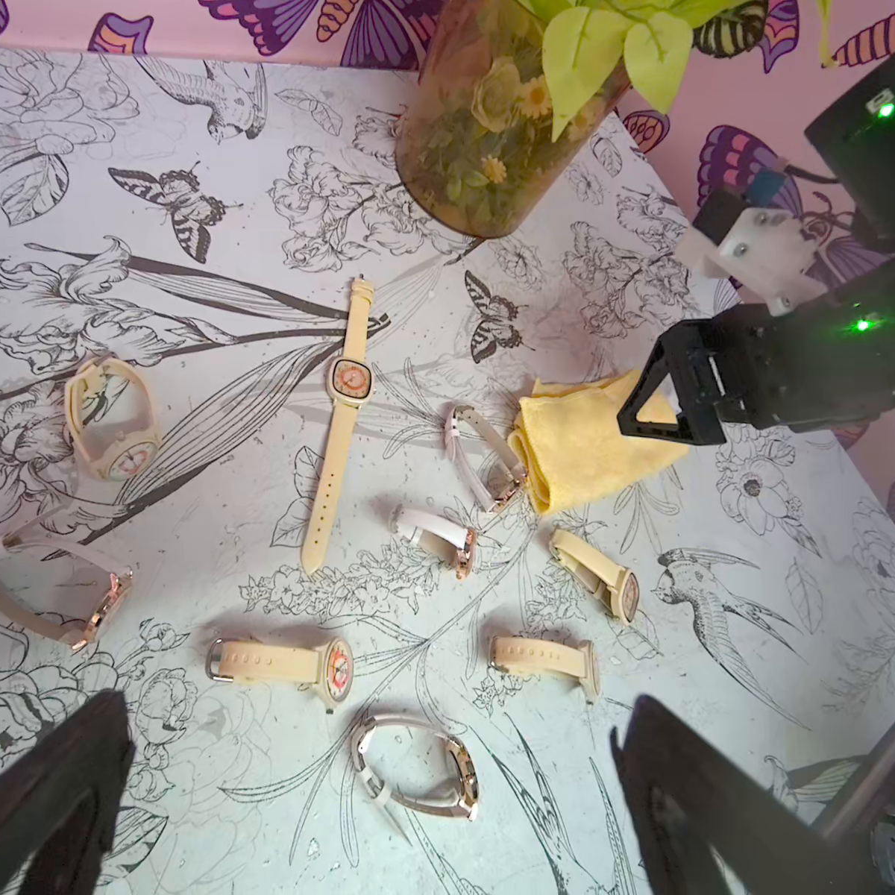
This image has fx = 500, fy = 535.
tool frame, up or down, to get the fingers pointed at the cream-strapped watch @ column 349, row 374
Down
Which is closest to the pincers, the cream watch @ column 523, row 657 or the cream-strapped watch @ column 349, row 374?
The cream watch
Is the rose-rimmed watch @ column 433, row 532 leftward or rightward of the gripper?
Right
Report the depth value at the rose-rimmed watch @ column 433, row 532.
30.5 centimeters
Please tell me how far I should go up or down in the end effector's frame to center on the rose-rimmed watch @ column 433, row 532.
Down 9.7 centimeters
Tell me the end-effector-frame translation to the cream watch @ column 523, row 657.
Right 8.5 centimeters, then down 15.2 centimeters, then forward 14.6 centimeters
